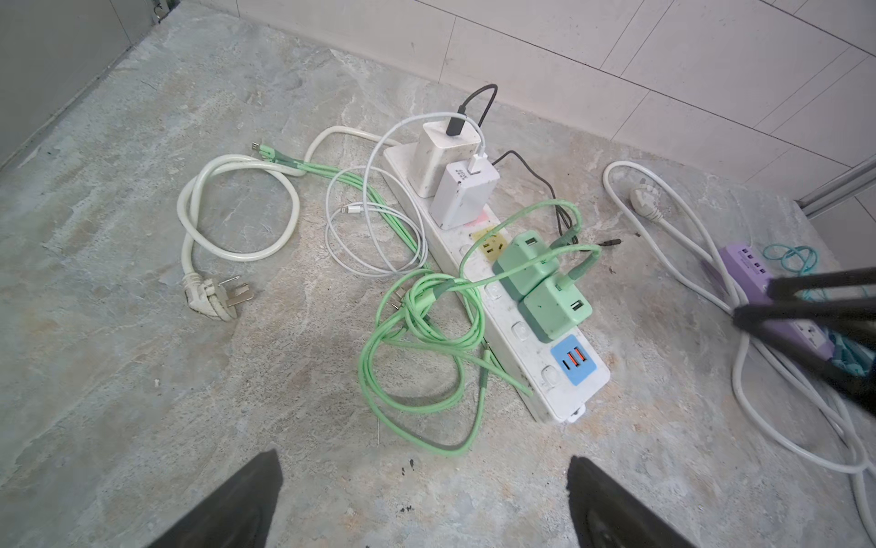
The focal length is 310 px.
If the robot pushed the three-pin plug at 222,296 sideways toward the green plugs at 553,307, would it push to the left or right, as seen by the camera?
Right.
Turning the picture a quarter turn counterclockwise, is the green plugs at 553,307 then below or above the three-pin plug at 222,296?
Above.
